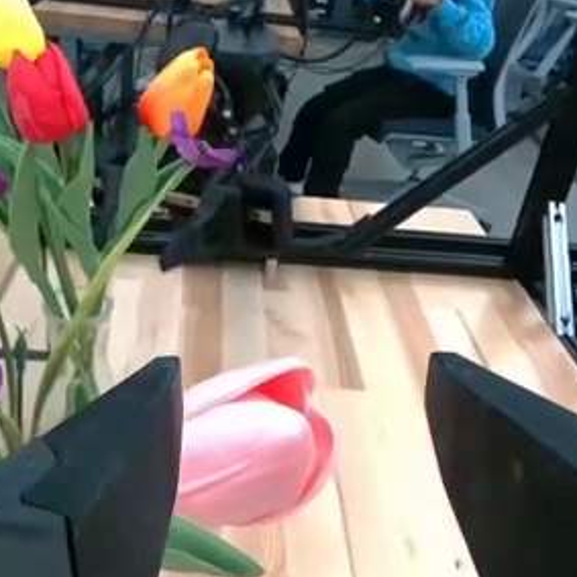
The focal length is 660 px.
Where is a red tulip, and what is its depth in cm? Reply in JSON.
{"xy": [45, 98], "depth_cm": 31.7}
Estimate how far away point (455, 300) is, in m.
0.781
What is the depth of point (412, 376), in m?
0.654
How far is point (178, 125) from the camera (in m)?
0.350
